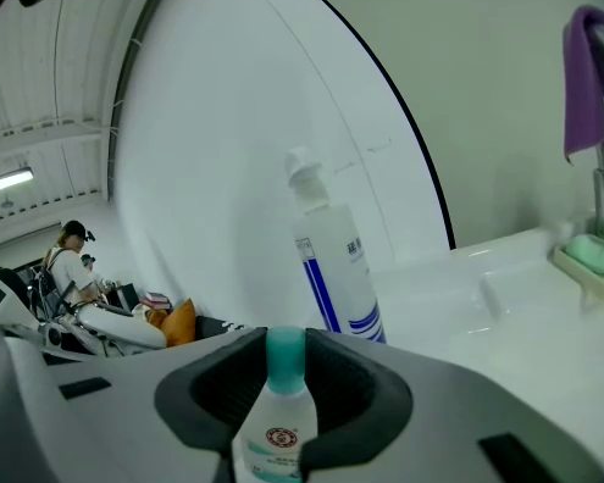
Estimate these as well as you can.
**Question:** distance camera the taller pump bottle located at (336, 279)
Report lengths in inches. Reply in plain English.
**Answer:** The range from the camera to the taller pump bottle located at (336, 279) is 6.1 inches.

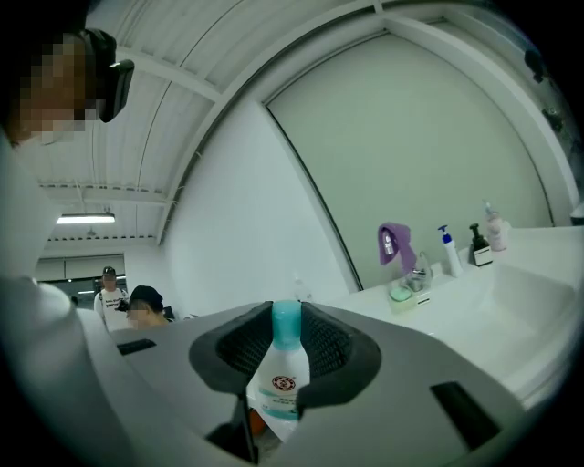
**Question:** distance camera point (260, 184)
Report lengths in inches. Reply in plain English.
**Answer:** The range from the camera to point (260, 184) is 33.8 inches.

